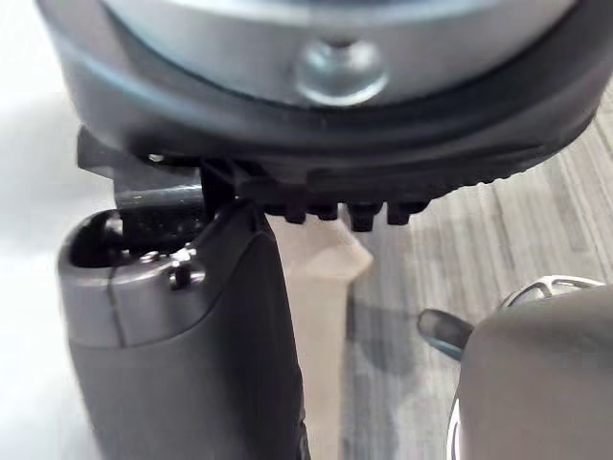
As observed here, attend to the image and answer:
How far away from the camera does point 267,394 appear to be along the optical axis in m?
0.07

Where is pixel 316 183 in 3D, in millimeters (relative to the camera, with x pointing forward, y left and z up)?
(72, -1, 13)

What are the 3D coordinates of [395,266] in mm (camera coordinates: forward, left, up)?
(677, -194, -77)

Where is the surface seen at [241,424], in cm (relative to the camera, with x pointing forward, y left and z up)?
(6.2, 1.5, -4.1)

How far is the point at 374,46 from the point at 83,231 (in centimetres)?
6.6

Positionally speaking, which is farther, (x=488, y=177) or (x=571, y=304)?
(x=571, y=304)

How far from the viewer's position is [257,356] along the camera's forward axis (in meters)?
0.07

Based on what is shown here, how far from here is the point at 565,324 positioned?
0.11m

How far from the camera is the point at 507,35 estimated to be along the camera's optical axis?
0.05m

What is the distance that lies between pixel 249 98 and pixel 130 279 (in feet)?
0.13

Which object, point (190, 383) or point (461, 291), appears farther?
point (461, 291)

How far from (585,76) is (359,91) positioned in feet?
0.15

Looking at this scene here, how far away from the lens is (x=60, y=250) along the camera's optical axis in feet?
0.18

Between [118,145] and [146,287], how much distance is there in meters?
0.03

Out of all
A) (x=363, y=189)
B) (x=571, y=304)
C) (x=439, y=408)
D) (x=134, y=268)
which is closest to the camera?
(x=134, y=268)

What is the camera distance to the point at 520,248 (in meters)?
0.62

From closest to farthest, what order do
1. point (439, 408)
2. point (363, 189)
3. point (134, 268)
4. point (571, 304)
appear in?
point (134, 268) → point (363, 189) → point (571, 304) → point (439, 408)

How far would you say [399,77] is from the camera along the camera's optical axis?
0.176 feet

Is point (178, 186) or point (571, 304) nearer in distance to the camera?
point (178, 186)

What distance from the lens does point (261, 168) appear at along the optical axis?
0.07 meters

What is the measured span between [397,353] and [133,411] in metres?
0.64

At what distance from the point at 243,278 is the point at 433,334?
54.4 cm

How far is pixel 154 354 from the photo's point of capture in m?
0.05
